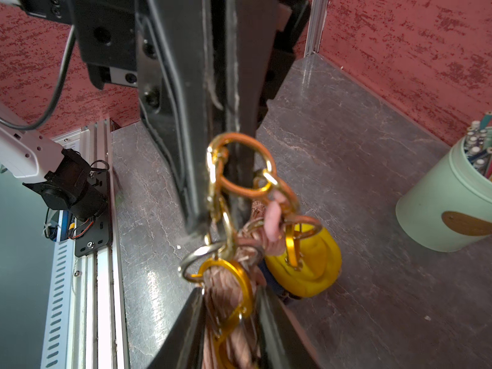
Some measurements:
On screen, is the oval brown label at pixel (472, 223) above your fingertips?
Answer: Yes.
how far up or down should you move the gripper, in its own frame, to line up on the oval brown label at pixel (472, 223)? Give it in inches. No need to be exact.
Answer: Move 3 inches down.
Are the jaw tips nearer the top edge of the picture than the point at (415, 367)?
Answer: Yes.
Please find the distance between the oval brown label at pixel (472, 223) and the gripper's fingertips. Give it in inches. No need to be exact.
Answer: Around 14 inches, I'd say.
